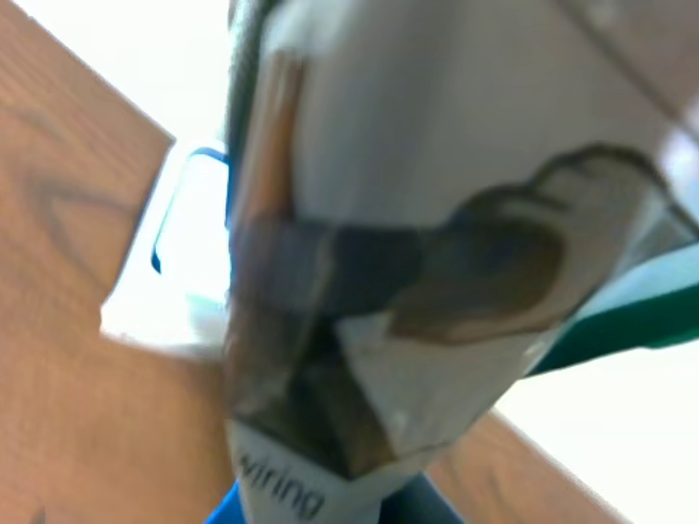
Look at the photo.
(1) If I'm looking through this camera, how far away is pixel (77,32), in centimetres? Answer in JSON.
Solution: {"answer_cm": 31.6}
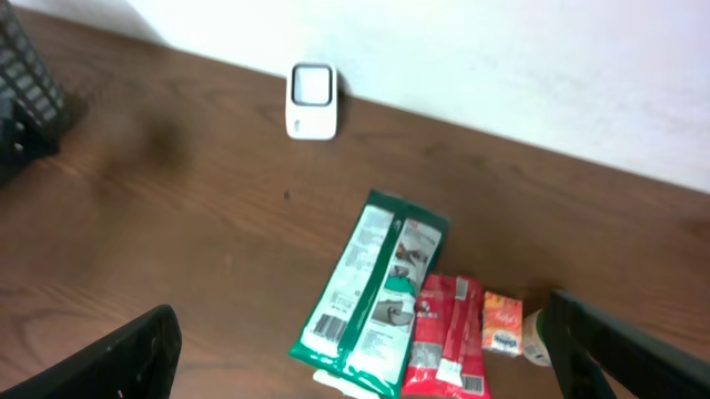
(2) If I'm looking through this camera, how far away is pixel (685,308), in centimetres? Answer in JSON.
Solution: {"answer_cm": 55.6}
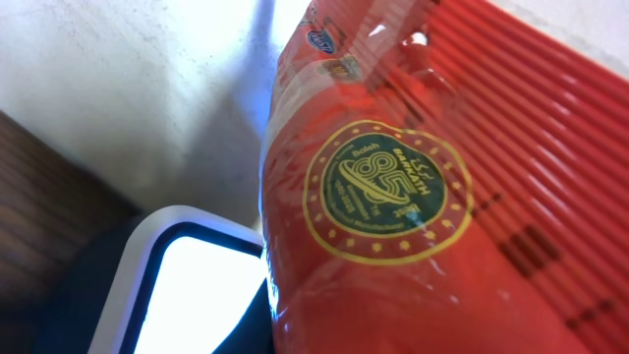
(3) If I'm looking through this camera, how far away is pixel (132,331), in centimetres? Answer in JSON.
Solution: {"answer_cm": 11.5}
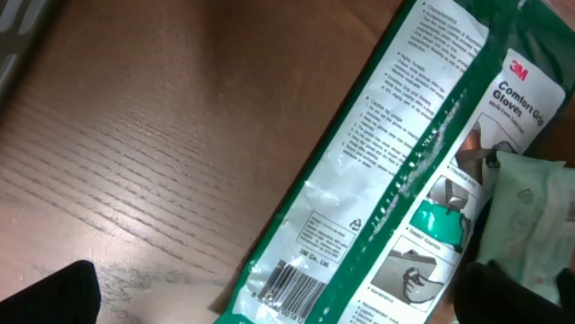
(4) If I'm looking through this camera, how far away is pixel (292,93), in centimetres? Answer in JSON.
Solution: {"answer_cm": 24.5}
